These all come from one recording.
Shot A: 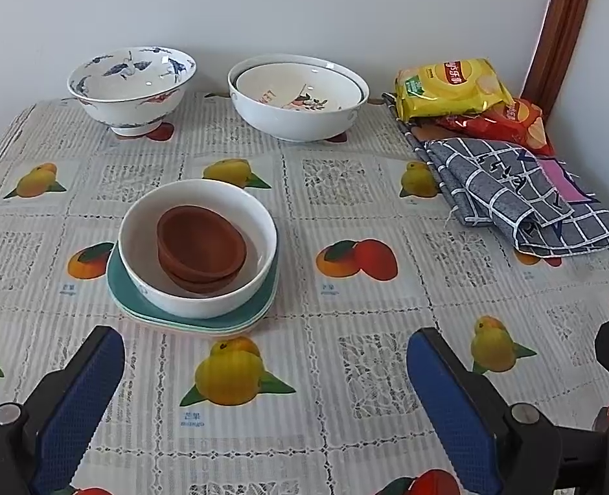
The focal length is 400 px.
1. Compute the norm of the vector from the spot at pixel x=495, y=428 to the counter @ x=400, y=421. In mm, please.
approx 241mm
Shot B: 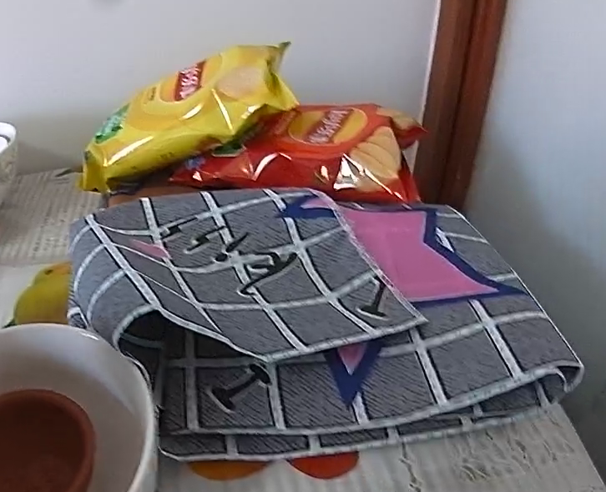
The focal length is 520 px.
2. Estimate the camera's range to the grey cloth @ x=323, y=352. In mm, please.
255mm, roughly.
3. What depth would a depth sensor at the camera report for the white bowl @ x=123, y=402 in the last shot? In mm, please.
Maybe 187mm.
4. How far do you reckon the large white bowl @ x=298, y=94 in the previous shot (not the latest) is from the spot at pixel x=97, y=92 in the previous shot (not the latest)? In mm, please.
Approximately 306mm.
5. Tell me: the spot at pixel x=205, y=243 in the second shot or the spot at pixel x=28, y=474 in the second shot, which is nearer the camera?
Going with the spot at pixel x=28, y=474 in the second shot.
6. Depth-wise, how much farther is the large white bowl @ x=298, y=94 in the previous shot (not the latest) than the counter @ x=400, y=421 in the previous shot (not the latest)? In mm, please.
Depth difference is 298mm.
